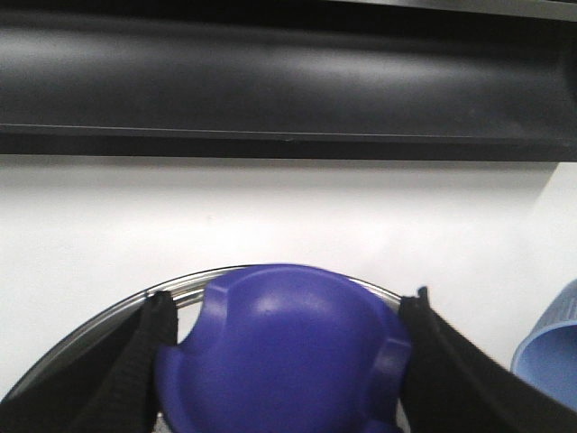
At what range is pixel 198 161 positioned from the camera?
1.348 ft

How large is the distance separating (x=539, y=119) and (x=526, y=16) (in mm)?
93

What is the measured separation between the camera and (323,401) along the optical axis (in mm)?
97

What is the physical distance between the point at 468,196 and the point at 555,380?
0.812 feet

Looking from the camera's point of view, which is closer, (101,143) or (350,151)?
(101,143)

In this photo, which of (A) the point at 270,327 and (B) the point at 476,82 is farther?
(B) the point at 476,82

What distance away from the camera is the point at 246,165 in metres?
0.42

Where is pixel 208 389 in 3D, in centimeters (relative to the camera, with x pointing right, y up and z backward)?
(-1.6, -3.9, -9.2)

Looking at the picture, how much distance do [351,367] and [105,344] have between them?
0.05m

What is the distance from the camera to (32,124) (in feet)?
1.04

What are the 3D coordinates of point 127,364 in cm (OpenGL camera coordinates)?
(-2.9, -2.9, -7.9)

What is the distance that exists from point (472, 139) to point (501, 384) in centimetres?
35.1

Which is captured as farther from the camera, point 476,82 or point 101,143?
point 476,82

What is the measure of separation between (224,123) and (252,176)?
0.287 feet

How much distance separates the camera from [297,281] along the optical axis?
11.3 cm

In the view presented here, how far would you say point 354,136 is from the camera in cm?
36.4

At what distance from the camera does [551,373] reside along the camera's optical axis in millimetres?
254

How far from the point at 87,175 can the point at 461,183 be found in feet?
1.20

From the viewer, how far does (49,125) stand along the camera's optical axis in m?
0.32

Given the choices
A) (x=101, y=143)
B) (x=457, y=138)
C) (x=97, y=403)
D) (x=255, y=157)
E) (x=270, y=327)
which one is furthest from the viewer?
(x=457, y=138)

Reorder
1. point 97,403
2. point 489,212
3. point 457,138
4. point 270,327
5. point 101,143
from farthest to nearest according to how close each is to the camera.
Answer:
point 489,212 > point 457,138 > point 101,143 > point 270,327 > point 97,403

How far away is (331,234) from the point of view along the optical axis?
0.46 meters

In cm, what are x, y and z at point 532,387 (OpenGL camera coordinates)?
(3.9, -3.0, -7.1)
